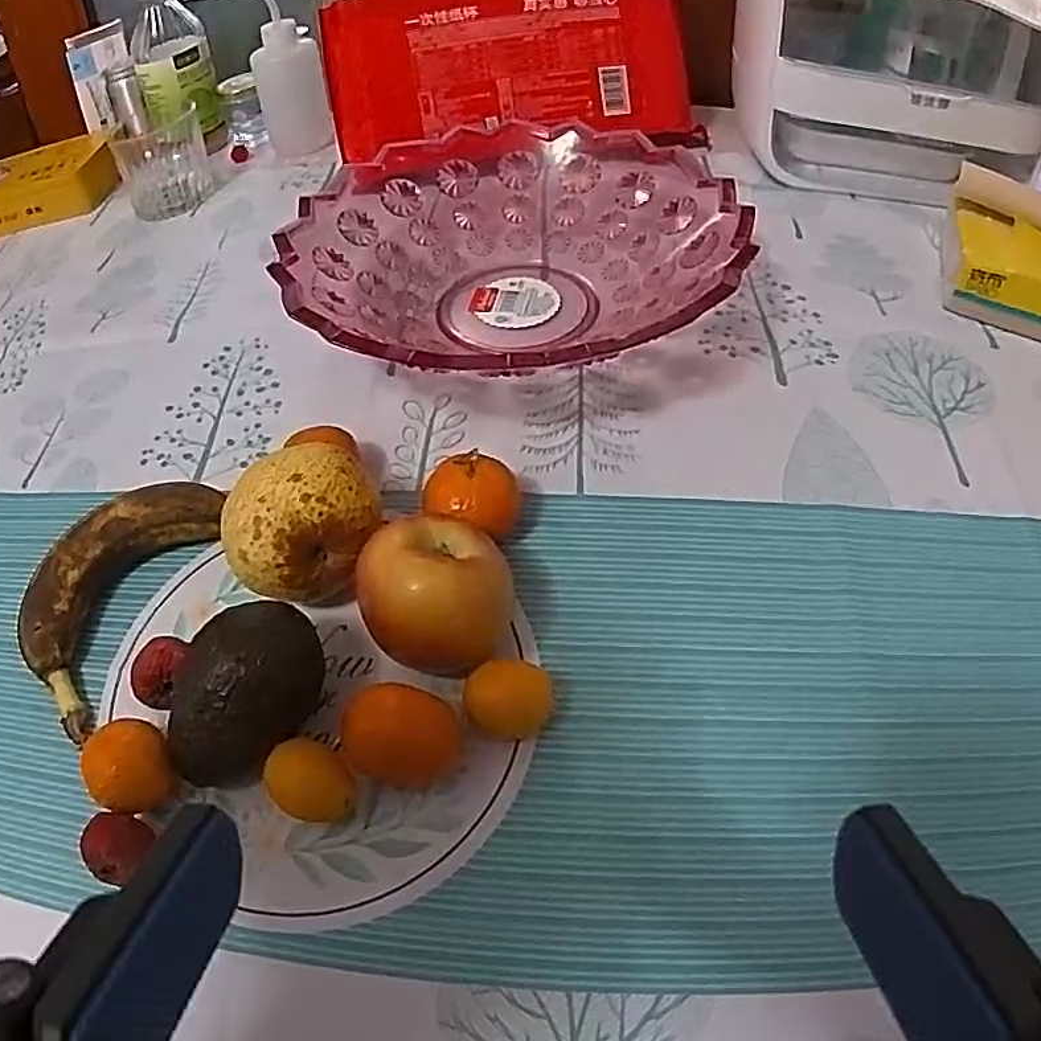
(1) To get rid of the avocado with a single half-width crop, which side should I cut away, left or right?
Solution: left
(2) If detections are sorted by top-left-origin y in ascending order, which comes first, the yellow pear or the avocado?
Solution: the yellow pear
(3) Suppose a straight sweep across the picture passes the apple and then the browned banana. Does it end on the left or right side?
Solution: left
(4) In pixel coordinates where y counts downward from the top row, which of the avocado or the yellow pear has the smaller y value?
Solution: the yellow pear
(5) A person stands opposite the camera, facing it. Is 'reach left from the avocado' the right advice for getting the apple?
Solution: yes
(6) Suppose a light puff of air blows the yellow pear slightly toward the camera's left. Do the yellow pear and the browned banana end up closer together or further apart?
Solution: closer together
